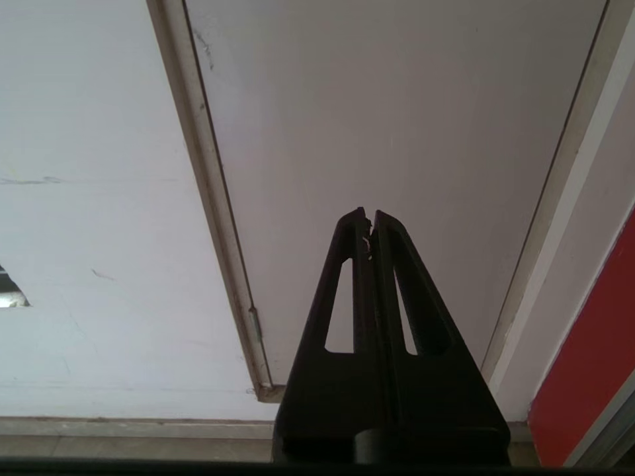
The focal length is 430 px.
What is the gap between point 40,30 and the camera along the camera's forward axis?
51.3 centimetres

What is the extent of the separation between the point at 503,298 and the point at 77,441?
115.2cm

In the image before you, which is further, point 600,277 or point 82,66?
point 600,277

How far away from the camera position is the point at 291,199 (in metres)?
0.68

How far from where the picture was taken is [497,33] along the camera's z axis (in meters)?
0.51

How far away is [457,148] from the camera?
60.9cm

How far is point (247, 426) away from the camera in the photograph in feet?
3.62

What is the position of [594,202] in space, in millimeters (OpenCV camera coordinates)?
(409, -53, 613)

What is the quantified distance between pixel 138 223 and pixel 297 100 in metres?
0.33

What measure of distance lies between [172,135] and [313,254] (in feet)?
1.00

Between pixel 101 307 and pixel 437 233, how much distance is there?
2.121 ft

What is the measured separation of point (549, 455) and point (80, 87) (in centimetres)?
106.8

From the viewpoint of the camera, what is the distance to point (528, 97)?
556 millimetres

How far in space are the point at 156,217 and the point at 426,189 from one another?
42.6cm

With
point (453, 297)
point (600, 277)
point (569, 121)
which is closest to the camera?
point (569, 121)

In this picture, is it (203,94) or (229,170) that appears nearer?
(203,94)

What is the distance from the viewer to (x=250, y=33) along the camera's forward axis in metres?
0.53

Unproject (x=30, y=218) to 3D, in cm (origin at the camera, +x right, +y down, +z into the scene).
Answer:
(-46.2, -3.2, 70.0)

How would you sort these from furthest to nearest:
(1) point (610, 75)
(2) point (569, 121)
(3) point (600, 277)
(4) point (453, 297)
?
(4) point (453, 297)
(3) point (600, 277)
(2) point (569, 121)
(1) point (610, 75)

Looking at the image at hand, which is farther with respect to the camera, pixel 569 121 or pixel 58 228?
pixel 58 228

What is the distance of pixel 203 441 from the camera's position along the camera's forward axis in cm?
113.4

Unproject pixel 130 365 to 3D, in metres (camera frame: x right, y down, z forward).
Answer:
(-0.416, 0.286, 0.963)

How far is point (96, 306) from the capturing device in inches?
32.80
